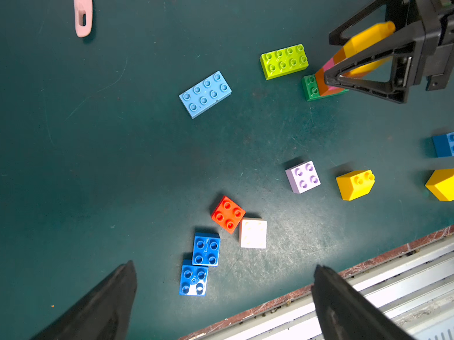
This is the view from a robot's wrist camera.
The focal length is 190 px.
Q1. In the camera's image, would moving the lime brick near (283, 61) straight to the left head it toward the light-blue brick near (205, 94)?
(A) no
(B) yes
A1. (B)

Q2. Which thirds line would the lilac brick near (302, 177) have to cross the centre of the frame to reach: left or right?
(A) right
(B) left
A2. (B)

Q3. Turn this picture upside down. Is the light-blue brick near (205, 94) then on the right or left of the dark-green brick near (310, 87)?
(A) left
(B) right
A3. (B)

Q4. Scanning the photo from top to bottom, which of the dark-green brick near (310, 87) or the lilac brick near (302, 177) would you reach first?
(A) the lilac brick
(B) the dark-green brick
A4. (B)

